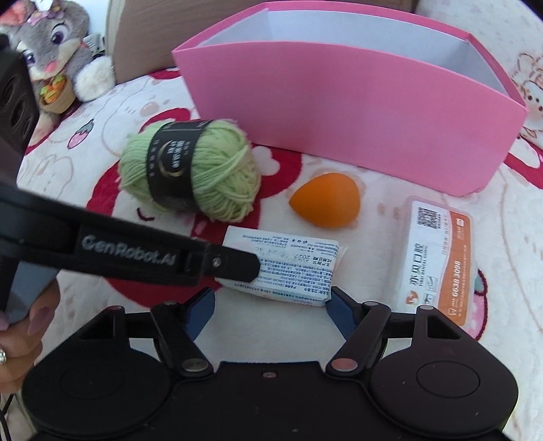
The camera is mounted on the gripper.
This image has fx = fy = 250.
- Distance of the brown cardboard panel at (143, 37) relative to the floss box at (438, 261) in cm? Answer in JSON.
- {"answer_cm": 60.1}
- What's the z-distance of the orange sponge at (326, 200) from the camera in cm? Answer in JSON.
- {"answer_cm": 17.0}
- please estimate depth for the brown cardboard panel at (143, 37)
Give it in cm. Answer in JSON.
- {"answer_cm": 35.2}
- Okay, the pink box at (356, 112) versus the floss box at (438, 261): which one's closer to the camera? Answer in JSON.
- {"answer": "floss box"}
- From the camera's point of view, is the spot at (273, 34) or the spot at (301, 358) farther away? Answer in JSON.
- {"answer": "spot at (273, 34)"}
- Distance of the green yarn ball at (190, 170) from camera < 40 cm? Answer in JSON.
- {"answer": true}
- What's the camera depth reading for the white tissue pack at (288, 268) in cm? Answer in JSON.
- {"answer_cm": 14.1}
